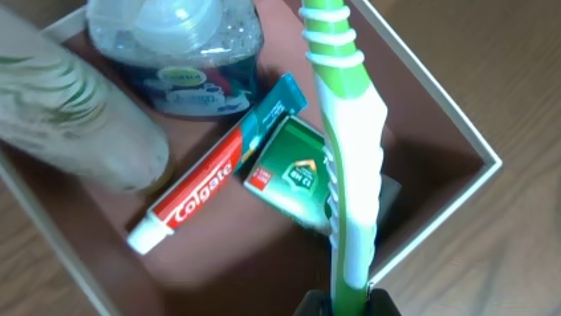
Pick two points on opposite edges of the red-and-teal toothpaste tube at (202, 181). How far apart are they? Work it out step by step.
True size: about 14.2 cm
Opposite edges: (135, 249), (297, 87)
Apparent size = sqrt((297 - 135)^2 + (249 - 87)^2) = 229 px
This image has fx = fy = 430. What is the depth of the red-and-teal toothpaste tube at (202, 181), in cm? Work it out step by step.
Distance = focal length * true size / apparent size = 430 * 14.2 / 229 = 26.7 cm
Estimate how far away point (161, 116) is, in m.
0.290
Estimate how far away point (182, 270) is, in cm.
27.4
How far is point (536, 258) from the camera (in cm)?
31.3
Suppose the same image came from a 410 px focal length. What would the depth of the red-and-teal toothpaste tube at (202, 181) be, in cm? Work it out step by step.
Distance = focal length * true size / apparent size = 410 * 14.2 / 229 = 25.4 cm
